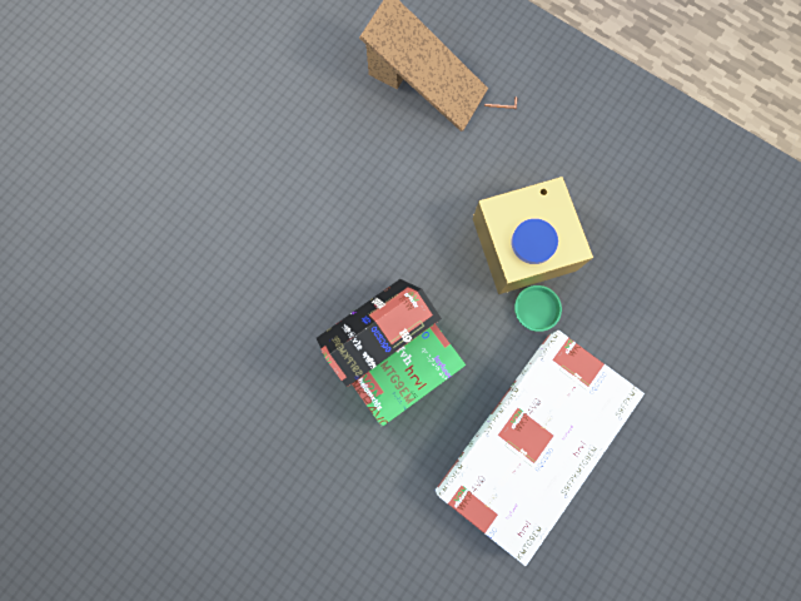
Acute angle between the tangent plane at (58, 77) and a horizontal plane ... 0°
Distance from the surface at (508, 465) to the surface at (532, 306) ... 189 mm
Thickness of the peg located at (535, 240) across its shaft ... 50 mm
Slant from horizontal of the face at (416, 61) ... 32°
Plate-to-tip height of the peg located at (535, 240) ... 10 mm
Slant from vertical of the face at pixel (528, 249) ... 90°
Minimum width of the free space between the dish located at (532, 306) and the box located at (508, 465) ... 6 mm
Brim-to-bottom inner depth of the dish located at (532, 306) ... 9 mm
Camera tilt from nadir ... 11°
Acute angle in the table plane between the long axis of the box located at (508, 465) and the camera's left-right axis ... 52°
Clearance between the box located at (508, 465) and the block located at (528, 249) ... 64 mm
